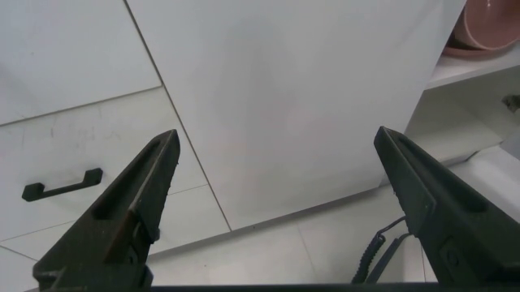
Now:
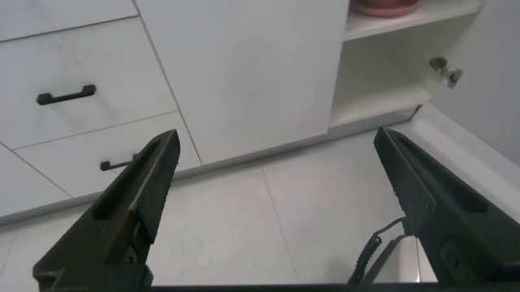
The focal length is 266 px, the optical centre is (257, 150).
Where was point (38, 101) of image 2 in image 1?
[25, 197]
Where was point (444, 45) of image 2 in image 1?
out of view
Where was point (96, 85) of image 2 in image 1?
[103, 168]
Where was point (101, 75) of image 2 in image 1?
[110, 156]
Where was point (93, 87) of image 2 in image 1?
[99, 172]
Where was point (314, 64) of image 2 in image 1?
[382, 121]
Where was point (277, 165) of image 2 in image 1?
[316, 220]
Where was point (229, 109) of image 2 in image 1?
[271, 176]
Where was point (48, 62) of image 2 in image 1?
[36, 149]
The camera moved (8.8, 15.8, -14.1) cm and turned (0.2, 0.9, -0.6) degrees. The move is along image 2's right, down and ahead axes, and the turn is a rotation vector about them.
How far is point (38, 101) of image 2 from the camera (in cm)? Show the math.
Match in image 1: (25, 197)
Lens distortion: small
With the camera's turn undone = (25, 197) rotated by (-0.2, -0.9, 0.6) degrees = (17, 196)
Shift in y = 196 - 101 = 95 px
Pixels from centre = 196 - 150 = 46 px
Depth = (focal length · move down - pixels from centre · move ahead) / shift = (266 · 15.8 - 46 · (-14.1)) / 95 = (4202.8 - (-648.6)) / 95 = 4851.4 / 95 = 51.1 cm
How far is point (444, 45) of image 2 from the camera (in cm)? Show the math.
Match in image 1: out of view, so can't triangulate
Depth ≈ 76.7 cm
